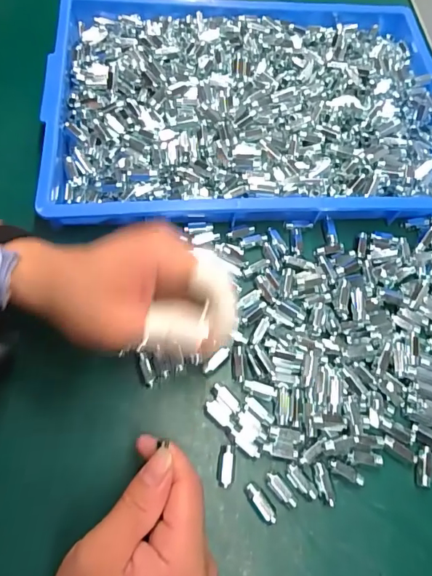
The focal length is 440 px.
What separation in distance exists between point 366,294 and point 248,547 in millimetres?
219

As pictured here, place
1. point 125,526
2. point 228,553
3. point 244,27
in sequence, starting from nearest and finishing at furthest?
1. point 125,526
2. point 228,553
3. point 244,27

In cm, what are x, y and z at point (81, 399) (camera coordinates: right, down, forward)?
(-10.7, 8.5, 37.1)

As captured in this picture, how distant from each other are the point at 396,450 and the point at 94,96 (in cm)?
41.6

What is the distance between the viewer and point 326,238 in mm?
423

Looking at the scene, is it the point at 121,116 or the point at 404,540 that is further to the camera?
the point at 121,116

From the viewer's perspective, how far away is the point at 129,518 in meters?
0.274

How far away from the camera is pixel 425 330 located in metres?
0.406

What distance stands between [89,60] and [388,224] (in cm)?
35.4

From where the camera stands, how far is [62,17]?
0.454 m

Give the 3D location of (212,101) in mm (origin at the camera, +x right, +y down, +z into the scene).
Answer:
(-4, -187, 415)

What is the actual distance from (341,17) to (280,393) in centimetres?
44.9

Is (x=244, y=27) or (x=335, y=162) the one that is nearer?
(x=335, y=162)

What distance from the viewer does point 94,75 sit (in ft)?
1.404

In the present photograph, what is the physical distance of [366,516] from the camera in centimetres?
35.9

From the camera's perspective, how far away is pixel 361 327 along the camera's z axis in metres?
0.398

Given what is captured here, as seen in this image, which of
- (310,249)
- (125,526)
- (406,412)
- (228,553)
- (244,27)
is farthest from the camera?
(244,27)

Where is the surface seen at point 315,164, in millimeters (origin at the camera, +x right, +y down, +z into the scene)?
(99, -125, 424)

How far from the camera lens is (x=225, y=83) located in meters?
0.432

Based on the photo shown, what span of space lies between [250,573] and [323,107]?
40.8cm

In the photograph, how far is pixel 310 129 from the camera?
0.438 meters

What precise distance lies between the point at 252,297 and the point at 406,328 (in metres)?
0.140

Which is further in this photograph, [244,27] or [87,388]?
[244,27]
